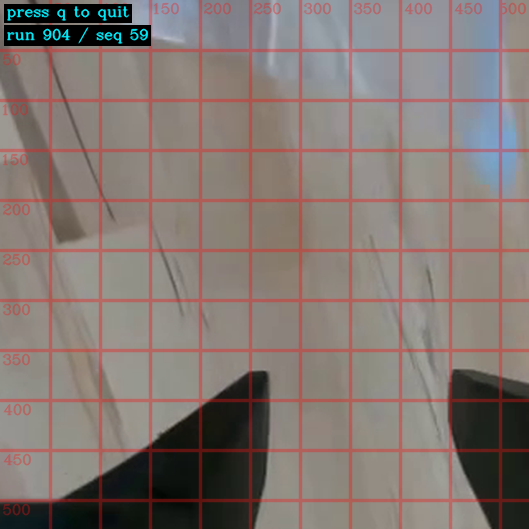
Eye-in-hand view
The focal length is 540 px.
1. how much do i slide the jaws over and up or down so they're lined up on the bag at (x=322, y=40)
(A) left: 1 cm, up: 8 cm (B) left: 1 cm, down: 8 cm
A
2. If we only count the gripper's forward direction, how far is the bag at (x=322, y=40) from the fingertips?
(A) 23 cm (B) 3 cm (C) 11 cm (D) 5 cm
C
